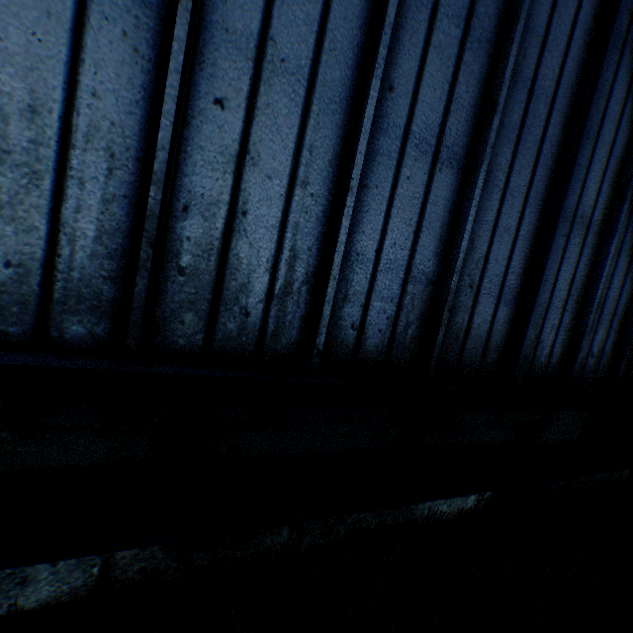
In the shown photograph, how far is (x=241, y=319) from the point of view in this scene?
2615 mm

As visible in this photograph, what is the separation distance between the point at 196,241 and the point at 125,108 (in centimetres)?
91

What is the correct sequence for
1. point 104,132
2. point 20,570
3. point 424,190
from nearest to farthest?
point 104,132 < point 20,570 < point 424,190

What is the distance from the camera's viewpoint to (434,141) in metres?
3.09

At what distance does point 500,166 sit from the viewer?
11.5ft

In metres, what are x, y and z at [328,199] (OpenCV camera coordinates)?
(0.11, -1.01, 2.74)

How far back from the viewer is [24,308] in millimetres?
2016

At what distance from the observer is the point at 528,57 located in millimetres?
3396

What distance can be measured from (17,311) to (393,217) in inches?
117

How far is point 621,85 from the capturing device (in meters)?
4.15

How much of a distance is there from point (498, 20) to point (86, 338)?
4699 millimetres

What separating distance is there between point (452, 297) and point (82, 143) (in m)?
3.38

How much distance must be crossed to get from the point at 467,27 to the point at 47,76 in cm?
349

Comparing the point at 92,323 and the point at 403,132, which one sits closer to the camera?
the point at 92,323

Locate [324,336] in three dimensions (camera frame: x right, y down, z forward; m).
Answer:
(0.08, 0.19, 2.97)

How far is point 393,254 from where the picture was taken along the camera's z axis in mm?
3129

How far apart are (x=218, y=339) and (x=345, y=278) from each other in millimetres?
1261

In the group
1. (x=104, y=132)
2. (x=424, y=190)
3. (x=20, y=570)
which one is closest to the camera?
(x=104, y=132)

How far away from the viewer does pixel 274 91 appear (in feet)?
7.87

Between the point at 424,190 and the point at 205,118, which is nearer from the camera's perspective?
the point at 205,118

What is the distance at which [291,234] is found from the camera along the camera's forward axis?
266 centimetres

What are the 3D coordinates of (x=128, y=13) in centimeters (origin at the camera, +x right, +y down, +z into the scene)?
(-117, -188, 196)
